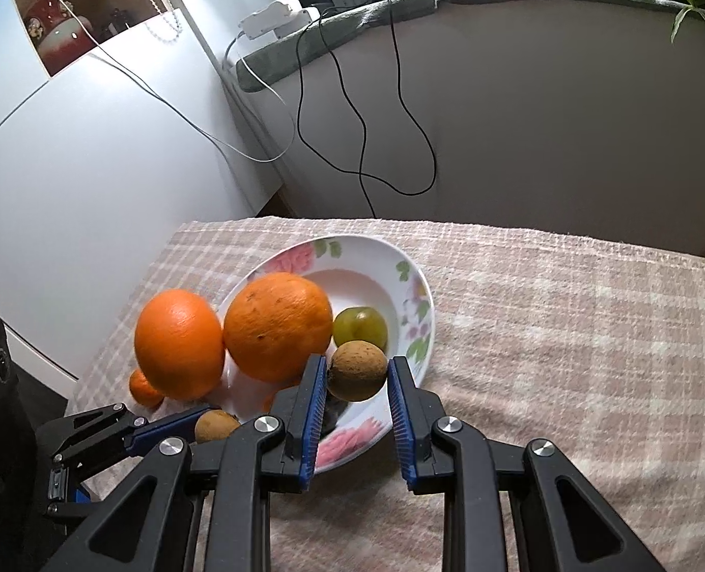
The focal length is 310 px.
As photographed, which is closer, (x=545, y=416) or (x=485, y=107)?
(x=545, y=416)

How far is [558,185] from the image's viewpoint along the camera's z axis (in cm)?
42.3

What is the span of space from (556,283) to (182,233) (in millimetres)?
519

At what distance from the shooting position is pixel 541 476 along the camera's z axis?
53 mm

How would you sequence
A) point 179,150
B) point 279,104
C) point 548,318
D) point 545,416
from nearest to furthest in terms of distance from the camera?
1. point 545,416
2. point 548,318
3. point 179,150
4. point 279,104

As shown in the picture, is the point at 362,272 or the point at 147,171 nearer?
the point at 362,272

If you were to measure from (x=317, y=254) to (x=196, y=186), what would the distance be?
0.439 metres

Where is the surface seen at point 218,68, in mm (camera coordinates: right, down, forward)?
(-285, -462, 504)

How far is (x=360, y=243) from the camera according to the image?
231 millimetres

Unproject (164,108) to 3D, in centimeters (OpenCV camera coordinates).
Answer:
(-35.3, -33.2, 43.9)

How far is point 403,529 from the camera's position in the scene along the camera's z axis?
127 mm

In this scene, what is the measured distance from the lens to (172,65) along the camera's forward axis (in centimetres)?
41.9

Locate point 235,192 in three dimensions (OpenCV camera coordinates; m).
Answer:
(-0.252, -0.202, 0.625)

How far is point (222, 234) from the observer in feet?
1.314

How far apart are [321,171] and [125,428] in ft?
1.972

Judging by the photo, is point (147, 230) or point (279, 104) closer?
point (147, 230)

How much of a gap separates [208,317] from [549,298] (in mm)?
223

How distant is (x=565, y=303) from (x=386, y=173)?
46.0cm

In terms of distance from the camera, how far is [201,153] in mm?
534

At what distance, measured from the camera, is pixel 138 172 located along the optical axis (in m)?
0.432

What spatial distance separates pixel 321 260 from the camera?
0.811 ft

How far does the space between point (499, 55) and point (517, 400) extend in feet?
1.399

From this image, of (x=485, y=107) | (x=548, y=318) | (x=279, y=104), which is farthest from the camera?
(x=279, y=104)
